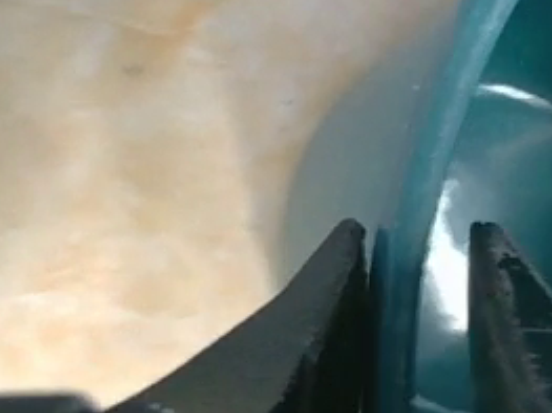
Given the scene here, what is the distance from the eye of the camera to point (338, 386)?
0.380 ft

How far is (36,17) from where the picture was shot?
38.7 cm

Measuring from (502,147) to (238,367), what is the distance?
305 millimetres

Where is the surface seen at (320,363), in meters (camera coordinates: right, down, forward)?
(0.005, 0.017, 0.100)

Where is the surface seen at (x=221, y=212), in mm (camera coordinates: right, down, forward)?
(-22, 2, 401)

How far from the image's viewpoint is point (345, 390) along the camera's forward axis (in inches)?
4.80

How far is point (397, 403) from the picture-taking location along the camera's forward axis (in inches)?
5.14

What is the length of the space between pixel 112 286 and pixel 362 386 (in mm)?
277

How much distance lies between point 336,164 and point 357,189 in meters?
0.015

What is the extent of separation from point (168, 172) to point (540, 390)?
1.061ft

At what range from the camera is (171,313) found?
1.310 feet

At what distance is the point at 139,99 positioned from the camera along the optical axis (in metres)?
0.394

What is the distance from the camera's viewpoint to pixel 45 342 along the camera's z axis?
392mm

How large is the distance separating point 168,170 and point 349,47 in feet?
0.316

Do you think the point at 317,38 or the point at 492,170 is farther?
the point at 317,38

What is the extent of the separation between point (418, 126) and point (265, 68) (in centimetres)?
27.6

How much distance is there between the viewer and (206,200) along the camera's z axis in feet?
1.312

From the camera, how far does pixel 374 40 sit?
0.408 m

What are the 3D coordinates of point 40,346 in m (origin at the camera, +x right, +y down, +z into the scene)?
(-0.093, 0.056, 0.392)
